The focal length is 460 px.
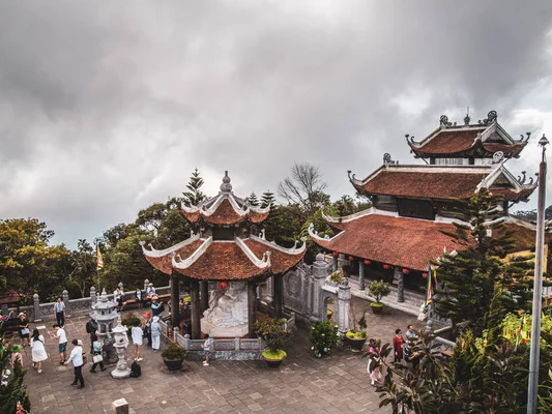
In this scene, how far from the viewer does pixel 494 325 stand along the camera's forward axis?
1272 centimetres

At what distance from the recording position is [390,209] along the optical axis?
27.6m

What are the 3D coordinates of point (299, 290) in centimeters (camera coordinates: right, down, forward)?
(106, 371, 2032)

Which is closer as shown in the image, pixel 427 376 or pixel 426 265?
pixel 427 376

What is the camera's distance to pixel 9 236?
23978mm

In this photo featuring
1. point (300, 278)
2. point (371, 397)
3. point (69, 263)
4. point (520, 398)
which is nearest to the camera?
point (520, 398)

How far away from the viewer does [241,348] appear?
16.5 m

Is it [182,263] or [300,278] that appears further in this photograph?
[300,278]

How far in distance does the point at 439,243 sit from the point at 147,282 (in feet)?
48.7

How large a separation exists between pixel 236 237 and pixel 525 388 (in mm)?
10976

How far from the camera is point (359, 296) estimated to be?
25671mm

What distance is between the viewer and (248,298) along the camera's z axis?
56.0 ft

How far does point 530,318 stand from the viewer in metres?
11.6

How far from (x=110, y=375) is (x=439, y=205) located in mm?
17879

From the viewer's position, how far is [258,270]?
1647 cm

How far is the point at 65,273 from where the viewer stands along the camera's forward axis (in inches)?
1157

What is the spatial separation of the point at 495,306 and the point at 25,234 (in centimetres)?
2287

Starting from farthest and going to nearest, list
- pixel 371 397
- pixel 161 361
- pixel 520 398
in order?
pixel 161 361 → pixel 371 397 → pixel 520 398

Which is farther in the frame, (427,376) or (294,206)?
(294,206)

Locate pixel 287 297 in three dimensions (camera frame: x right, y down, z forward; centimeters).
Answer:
(52, 418, 2103)

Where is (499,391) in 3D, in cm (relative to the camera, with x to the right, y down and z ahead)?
(457, 378, 941)

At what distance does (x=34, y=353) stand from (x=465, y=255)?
1458 centimetres

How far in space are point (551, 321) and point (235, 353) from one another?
9992mm
